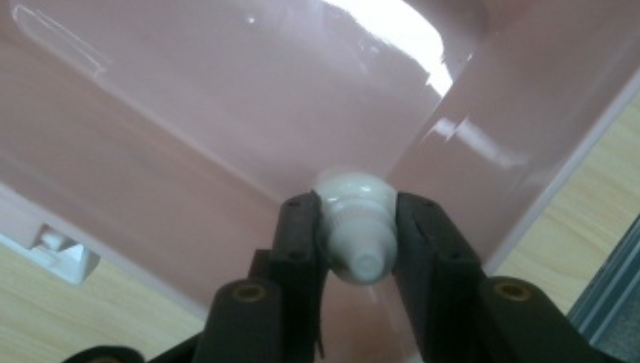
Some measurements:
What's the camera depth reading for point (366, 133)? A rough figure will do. About 215 millimetres.
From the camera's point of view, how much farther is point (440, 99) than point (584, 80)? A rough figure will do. About 108 millimetres.
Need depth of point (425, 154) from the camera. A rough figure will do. About 204 millimetres.
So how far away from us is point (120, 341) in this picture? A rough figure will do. About 238 millimetres.
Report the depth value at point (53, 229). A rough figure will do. About 95 millimetres.
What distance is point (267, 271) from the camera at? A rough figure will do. About 75 millimetres.
